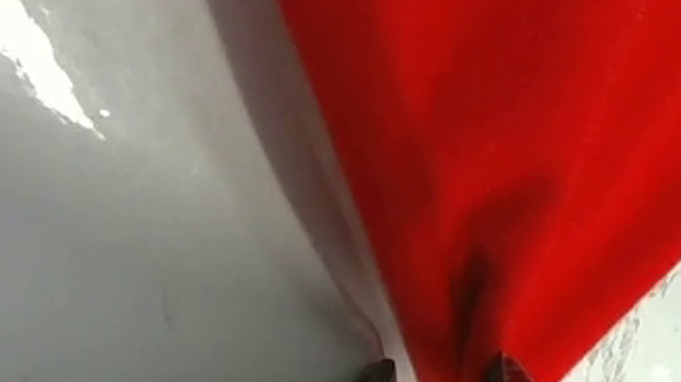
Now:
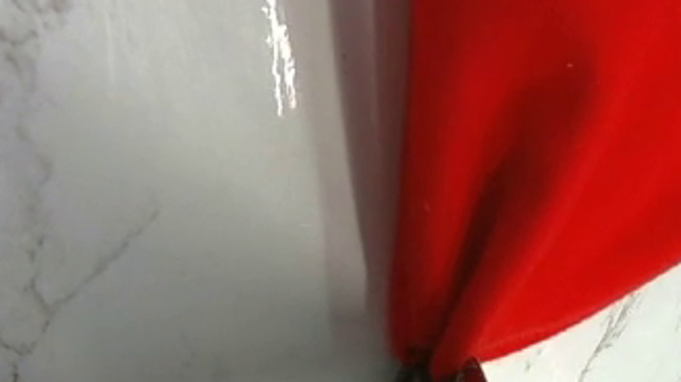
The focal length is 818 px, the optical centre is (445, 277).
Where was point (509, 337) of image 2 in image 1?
out of view
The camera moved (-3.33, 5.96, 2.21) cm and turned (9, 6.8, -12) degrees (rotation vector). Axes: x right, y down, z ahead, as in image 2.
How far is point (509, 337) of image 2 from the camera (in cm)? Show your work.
In image 1: out of view, so can't triangulate
Depth by eye ≈ 16.7 cm
